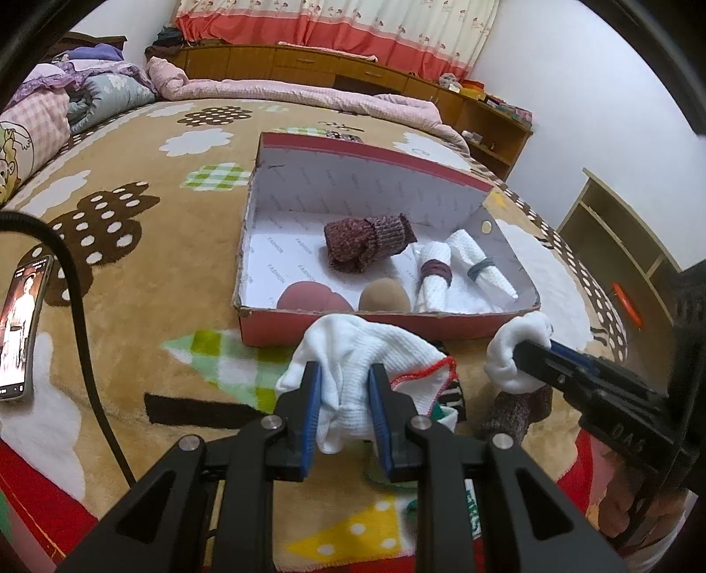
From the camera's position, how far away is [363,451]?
16.2 cm

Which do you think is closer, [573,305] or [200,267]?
[200,267]

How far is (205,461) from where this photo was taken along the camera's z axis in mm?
63

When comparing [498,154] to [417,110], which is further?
[498,154]

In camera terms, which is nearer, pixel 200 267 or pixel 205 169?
pixel 200 267

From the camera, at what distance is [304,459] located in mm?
69

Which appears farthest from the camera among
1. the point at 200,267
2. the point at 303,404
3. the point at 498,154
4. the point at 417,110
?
the point at 498,154

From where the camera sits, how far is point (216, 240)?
235mm

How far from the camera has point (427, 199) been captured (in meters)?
0.297

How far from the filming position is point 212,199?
0.278 metres

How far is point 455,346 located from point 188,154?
513mm

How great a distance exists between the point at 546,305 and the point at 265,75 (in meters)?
2.407

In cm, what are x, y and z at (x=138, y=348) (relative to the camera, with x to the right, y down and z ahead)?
(-14.5, 3.3, 15.1)

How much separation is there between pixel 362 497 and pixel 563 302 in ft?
1.386

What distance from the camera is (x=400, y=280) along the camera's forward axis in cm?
25.8

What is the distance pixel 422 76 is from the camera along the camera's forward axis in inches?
72.78

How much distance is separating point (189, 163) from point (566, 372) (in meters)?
0.530

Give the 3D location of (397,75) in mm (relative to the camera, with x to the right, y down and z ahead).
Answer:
(483, -1948, 1677)

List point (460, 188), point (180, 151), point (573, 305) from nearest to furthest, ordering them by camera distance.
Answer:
point (460, 188), point (573, 305), point (180, 151)

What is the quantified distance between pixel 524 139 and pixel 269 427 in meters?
2.372

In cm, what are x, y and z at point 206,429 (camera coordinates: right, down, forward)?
(-8.6, 8.1, 14.2)

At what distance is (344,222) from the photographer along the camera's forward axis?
22.6 centimetres

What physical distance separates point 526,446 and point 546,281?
0.967 ft
